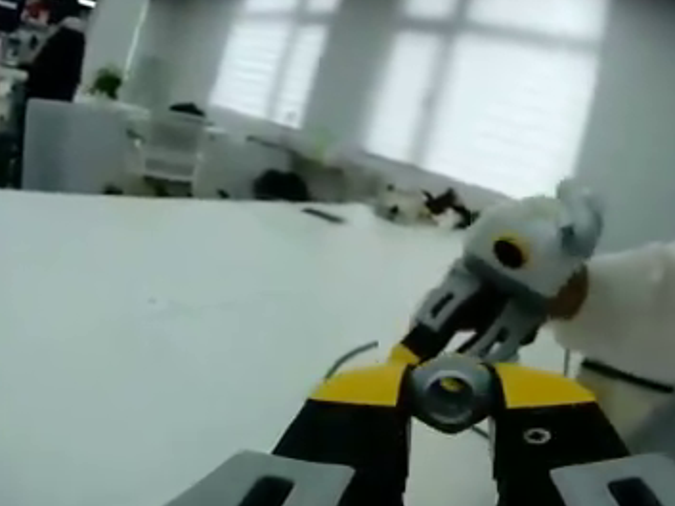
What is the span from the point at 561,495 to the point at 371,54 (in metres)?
3.304

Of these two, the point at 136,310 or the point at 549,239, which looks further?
the point at 136,310

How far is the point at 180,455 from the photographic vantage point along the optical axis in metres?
0.378

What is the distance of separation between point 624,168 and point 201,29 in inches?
188.59

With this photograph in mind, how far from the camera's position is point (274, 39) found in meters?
3.574

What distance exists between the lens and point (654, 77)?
1713mm

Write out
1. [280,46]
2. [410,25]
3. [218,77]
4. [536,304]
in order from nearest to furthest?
[536,304] → [410,25] → [280,46] → [218,77]

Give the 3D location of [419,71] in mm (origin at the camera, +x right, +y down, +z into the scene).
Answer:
(565, -1325, 2705)

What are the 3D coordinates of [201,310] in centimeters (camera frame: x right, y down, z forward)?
(-24.2, 10.5, 68.5)

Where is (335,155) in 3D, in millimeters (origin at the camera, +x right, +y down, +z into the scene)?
(-26, -761, 3145)

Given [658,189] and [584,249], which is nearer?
[584,249]

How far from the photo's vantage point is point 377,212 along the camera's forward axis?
1840mm

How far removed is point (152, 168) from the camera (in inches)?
108.14

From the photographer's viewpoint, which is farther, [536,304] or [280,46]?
[280,46]

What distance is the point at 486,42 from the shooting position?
2.368 meters

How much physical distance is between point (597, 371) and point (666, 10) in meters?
2.519

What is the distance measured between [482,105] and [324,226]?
168.3cm

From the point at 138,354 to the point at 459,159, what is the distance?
98.51 inches

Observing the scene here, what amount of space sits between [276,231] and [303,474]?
1195 mm

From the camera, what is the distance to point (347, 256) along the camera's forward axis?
118.0 cm

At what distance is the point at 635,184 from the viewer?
6.272ft

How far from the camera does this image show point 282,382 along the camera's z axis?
558 mm

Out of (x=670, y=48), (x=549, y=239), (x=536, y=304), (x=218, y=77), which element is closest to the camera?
(x=549, y=239)
